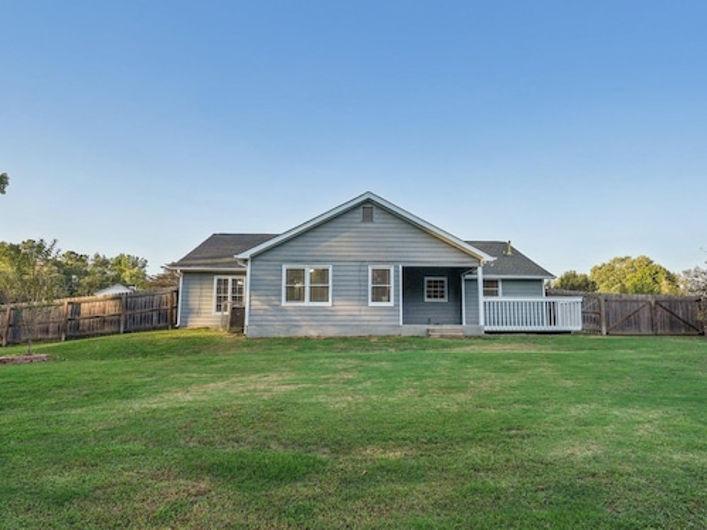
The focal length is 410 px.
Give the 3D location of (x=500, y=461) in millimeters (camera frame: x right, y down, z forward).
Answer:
(1276, 1696, 3414)

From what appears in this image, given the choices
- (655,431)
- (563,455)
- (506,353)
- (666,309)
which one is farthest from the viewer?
(666,309)

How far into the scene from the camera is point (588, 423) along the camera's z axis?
4466mm

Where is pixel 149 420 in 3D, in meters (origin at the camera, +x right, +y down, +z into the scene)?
(-2.35, 1.81, 4.82)

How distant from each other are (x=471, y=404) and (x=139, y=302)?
56.0 ft

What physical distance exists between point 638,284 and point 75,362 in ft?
145

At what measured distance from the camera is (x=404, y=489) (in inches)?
117

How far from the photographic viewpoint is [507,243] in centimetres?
2143

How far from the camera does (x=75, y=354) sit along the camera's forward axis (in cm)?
1134

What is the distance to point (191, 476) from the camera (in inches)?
129

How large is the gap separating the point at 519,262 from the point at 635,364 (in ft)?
39.4

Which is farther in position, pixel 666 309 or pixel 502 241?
pixel 502 241

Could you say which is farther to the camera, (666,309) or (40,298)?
(666,309)

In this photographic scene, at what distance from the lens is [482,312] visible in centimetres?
1494

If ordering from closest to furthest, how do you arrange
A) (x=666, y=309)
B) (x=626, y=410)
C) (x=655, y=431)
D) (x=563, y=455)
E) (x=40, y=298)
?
(x=563, y=455) → (x=655, y=431) → (x=626, y=410) → (x=40, y=298) → (x=666, y=309)

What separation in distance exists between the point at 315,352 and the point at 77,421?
649 centimetres

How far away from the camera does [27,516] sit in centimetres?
273

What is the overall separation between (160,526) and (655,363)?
9671 millimetres

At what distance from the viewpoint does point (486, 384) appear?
21.2 ft

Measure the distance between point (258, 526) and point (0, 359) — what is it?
11117 mm

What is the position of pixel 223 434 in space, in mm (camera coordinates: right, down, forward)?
(-1347, 1771, 4284)

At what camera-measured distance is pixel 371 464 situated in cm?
345
